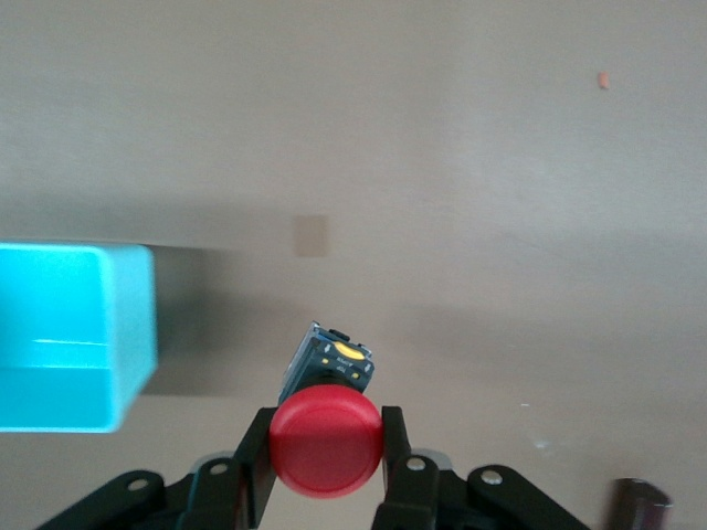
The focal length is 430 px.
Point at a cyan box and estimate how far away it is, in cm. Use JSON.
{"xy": [77, 303], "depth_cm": 29.6}
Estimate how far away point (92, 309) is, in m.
0.30
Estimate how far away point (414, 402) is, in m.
0.32
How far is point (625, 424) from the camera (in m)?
0.34
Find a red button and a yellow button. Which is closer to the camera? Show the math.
Red button: pixel (327, 430), depth ≈ 13.3 cm
Yellow button: pixel (345, 350), depth ≈ 17.4 cm
Comparison: 13.3 < 17.4
Closer to the camera: red button
